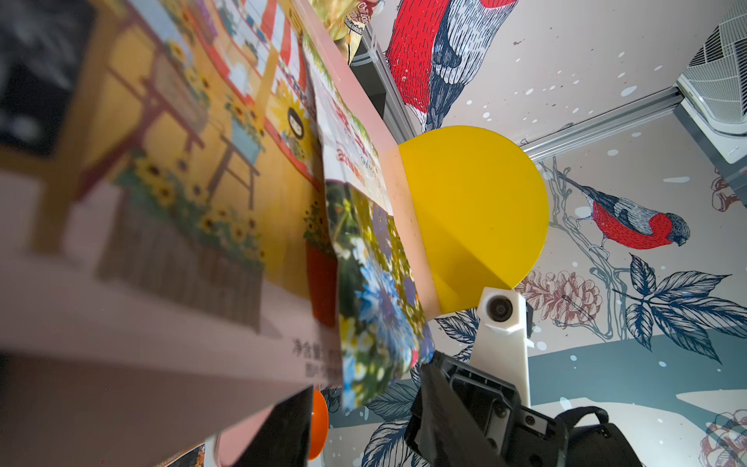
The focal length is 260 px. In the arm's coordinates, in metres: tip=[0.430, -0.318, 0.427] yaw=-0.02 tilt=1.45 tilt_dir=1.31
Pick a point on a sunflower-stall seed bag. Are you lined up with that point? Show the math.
Sunflower-stall seed bag: pixel (182, 162)
Going straight down, the gripper lands at: (369, 376)
Offset right in the picture ≈ -0.085 m
Offset up in the picture ≈ 0.006 m
Picture right, in the arm's axes = (cos(yaw), sin(yaw)) = (cos(-0.02), sin(-0.02)) = (1.000, -0.020)
Picture up, in the arm's axes = (-sin(yaw), cos(yaw)) = (0.020, 1.000)
Move = offset right × picture right + offset up × picture up = -0.085 × (1.000, -0.020) + 0.006 × (0.020, 1.000) = (-0.085, 0.008) m
New position = tip + move = (0.430, -0.318) + (-0.085, 0.008) = (0.345, -0.310) m
Distance to move = √((-0.085)² + 0.008²) = 0.085 m
Lined up (within 0.02 m)? 0.085 ≥ 0.02, so no
